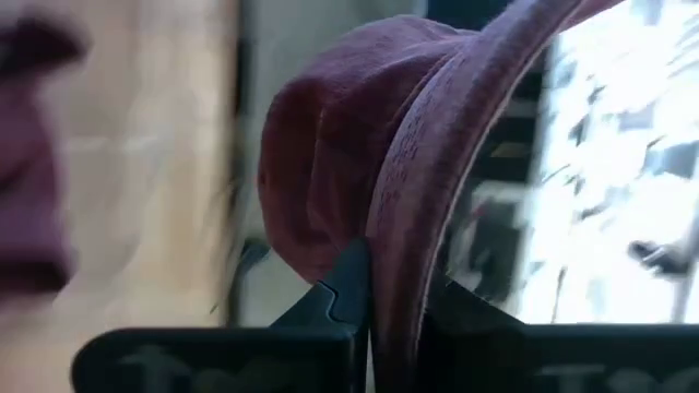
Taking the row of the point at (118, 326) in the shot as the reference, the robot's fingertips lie above it.
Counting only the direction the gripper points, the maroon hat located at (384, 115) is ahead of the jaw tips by 3.1 centimeters.
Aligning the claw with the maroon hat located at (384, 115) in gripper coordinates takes 0.2 centimeters to the right and 3.9 centimeters up.
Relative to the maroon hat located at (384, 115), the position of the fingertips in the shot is lower.
